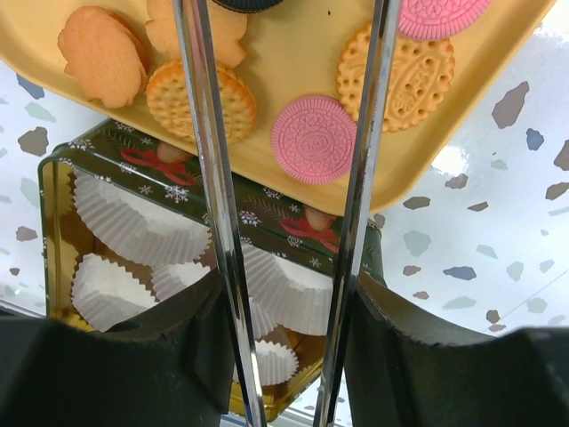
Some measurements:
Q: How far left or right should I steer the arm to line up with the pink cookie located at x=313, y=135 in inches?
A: right by 0.5 inches
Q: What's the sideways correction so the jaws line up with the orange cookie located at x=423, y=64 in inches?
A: right by 2.1 inches
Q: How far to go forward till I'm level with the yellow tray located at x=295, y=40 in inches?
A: 2.9 inches
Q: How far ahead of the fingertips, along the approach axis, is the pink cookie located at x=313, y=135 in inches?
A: 2.2 inches
